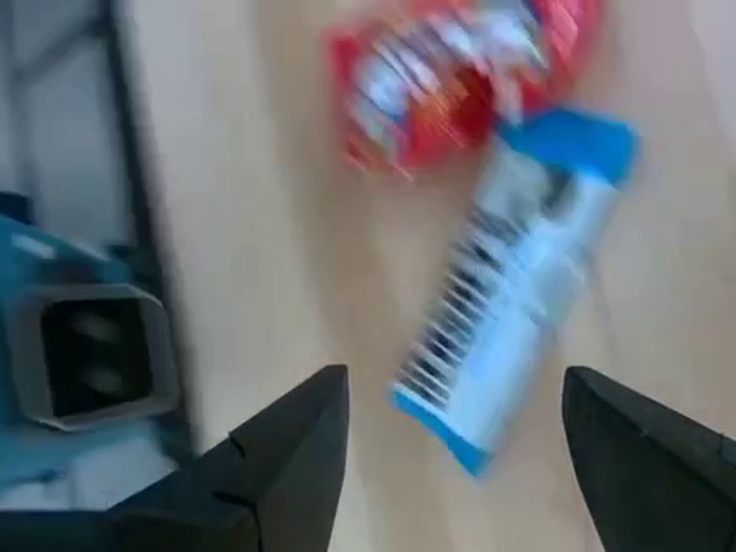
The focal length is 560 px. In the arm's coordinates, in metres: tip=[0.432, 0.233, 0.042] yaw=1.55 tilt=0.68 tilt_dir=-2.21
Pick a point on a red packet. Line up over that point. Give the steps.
Red packet: pixel (455, 77)
Going straight down, the gripper lands at: (540, 377)
Gap right in the picture ≈ -0.014 m
Gap up in the picture ≈ 0.073 m
Picture right, in the arm's axes = (cos(yaw), sin(yaw)) = (cos(1.55), sin(1.55)) = (0.021, 1.000)
Picture up, in the arm's axes = (-sin(yaw), cos(yaw)) = (-1.000, 0.021)
Move = gap right × picture right + gap up × picture up = -0.014 × (0.021, 1.000) + 0.073 × (-1.000, 0.021) = (-0.073, -0.012) m
Target = tip + move = (0.432, 0.233) + (-0.073, -0.012) = (0.359, 0.221) m
Length of the move = √((-0.073)² + (-0.012)²) = 0.074 m
Lined up before moving (within 0.02 m)? 0.074 ≥ 0.02, so no
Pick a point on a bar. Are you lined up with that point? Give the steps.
Bar: pixel (510, 307)
Going straight down, the gripper lands at: (540, 377)
Gap right in the picture ≈ -0.003 m
Gap up in the picture ≈ 0.018 m
Picture right, in the arm's axes = (cos(yaw), sin(yaw)) = (cos(1.55), sin(1.55)) = (0.021, 1.000)
Picture up, in the arm's axes = (-sin(yaw), cos(yaw)) = (-1.000, 0.021)
Move = gap right × picture right + gap up × picture up = -0.003 × (0.021, 1.000) + 0.018 × (-1.000, 0.021) = (-0.018, -0.003) m
Target = tip + move = (0.432, 0.233) + (-0.018, -0.003) = (0.414, 0.230) m
Length of the move = √((-0.018)² + (-0.003)²) = 0.018 m
Lined up (within 0.02 m)? 0.018 < 0.02, so yes
